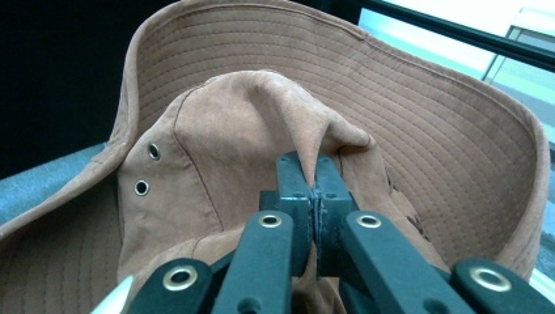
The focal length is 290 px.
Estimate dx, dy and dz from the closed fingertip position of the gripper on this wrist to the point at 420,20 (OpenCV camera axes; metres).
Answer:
(0.550, -0.538, 0.986)

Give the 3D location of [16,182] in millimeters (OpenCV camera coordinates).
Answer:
(-1251, 124, 1356)

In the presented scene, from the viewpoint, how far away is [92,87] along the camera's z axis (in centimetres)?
117.7

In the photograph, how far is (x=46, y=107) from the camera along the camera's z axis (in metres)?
1.129

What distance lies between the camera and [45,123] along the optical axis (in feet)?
3.824

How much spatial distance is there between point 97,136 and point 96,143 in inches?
1.79

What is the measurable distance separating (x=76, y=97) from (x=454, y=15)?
1592mm

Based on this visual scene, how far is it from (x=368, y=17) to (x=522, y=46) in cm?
68.4

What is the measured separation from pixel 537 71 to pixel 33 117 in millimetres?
1993

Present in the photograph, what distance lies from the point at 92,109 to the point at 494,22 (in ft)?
5.511

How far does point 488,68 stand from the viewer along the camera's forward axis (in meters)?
1.188

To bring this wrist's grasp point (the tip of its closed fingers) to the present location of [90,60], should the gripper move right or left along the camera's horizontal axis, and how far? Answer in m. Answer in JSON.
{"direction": "left", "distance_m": 0.740}

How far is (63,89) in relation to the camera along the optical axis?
44.16 inches

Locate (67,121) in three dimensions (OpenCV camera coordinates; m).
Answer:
(-0.896, -0.153, 1.208)

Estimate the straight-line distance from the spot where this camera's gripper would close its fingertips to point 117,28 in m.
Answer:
1.265

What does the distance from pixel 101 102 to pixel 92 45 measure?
0.257 metres

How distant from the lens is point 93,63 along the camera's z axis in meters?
1.122

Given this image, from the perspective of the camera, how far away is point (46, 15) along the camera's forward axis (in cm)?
95.1

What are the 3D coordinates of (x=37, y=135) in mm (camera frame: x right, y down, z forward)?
(-1001, -89, 1178)

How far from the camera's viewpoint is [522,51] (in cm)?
93.4

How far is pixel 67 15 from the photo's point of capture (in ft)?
3.217
